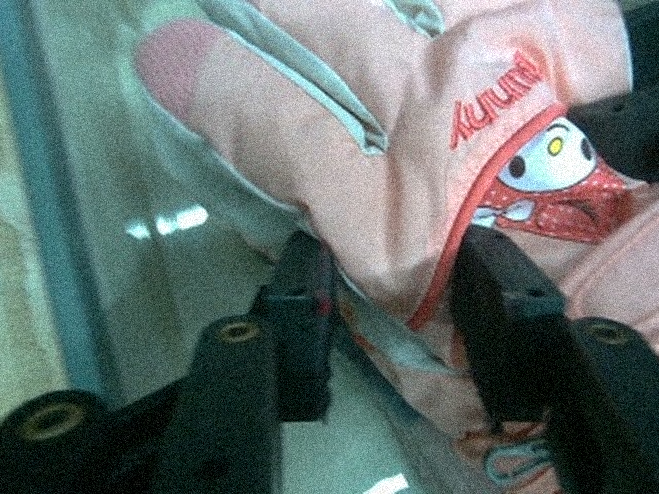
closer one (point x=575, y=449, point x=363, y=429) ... point x=575, y=449
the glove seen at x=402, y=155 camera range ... 9.4 cm
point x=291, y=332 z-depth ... 7.4 cm
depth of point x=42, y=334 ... 14.7 cm
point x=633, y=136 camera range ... 9.0 cm
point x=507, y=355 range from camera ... 7.0 cm
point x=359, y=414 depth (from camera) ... 16.1 cm
